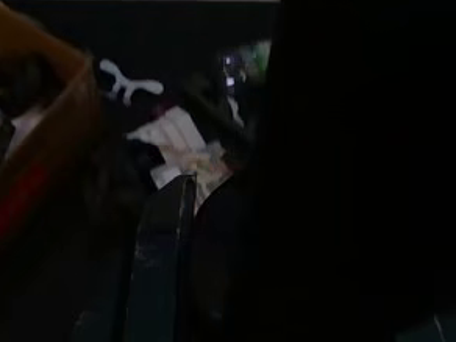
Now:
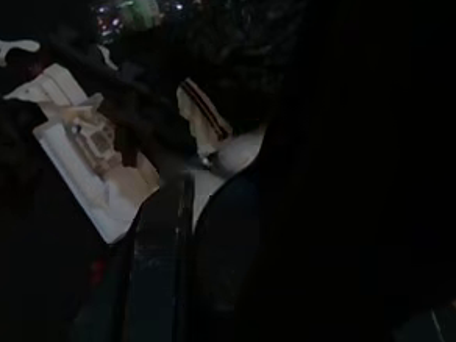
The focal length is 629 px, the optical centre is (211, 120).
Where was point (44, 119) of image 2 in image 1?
[162, 161]
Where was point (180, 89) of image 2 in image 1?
hidden
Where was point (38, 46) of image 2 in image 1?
[162, 88]
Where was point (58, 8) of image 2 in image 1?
[184, 53]
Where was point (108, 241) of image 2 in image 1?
hidden
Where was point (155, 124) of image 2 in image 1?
hidden
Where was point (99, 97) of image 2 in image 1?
[217, 146]
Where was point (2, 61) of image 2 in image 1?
[127, 100]
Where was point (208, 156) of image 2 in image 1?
hidden
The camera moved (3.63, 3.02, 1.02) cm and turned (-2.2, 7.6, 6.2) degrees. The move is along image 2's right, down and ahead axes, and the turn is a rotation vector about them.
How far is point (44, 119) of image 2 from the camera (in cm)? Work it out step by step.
In image 1: (162, 161)
Lens distortion: small
Without the rotation = (162, 161) rotated by (2.2, -7.6, -6.2) degrees = (81, 147)
Disparity in x = 81 − 44 = 37 px
Pixels from centre = 81 − 211 = -130 px
Depth = (focal length × move right − pixels from centre × move ahead) ÷ disparity = (629 × 3.63 − (-130) × 1.02) ÷ 37 = (2283.27 − (-132.6)) ÷ 37 = 2415.87 ÷ 37 = 65.3 cm
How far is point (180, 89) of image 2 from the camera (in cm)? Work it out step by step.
In image 1: hidden, so can't triangulate
Depth ≈ 63.9 cm
